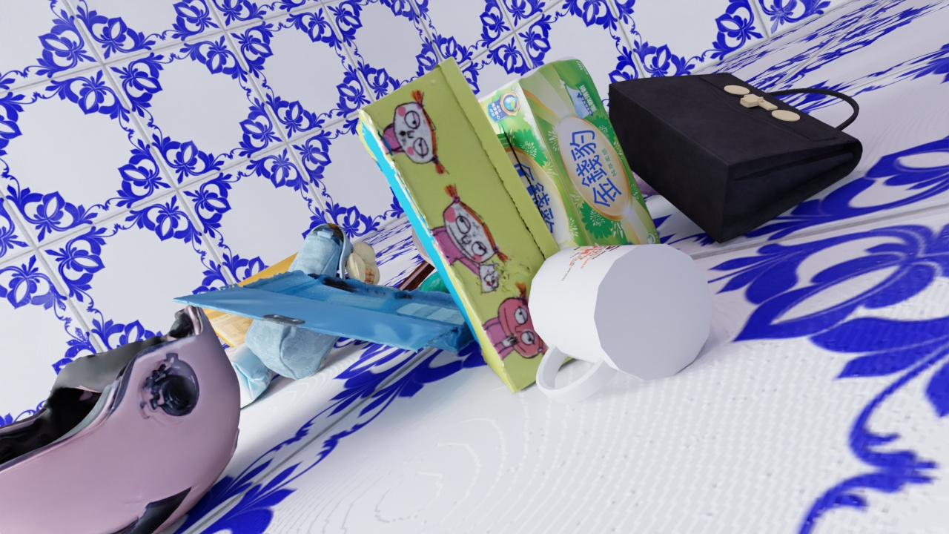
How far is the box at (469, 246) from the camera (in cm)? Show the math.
Endpoints: (376, 100), (532, 384)
Real size ≈ 23.8 cm
Size in the image = sqrt((532 - 376)^2 + (384 - 100)^2) = 324 px
Focal length ≈ 680 px
Depth = focal length * real size / size in the image = 680 * 23.8 / 324 = 50.0 cm
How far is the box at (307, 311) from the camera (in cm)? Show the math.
Endpoints: (179, 298), (471, 341)
Real size ≈ 26.3 cm
Size in the image = sqrt((471 - 179)^2 + (341 - 298)^2) = 295 px
Depth = focal length * real size / size in the image = 680 * 26.3 / 295 = 60.6 cm
